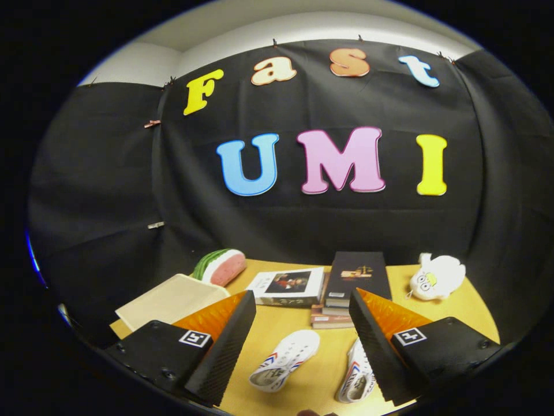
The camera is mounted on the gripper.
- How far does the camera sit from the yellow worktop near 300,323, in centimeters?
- The depth is 43.8 cm.
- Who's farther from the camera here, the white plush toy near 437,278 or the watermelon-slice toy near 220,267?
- That's the watermelon-slice toy.
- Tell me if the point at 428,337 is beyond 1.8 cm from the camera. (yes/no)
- yes
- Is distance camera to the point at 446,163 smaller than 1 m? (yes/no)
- yes
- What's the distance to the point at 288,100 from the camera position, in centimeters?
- 73.2 cm.
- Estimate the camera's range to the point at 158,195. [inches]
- 44.4 in, roughly.
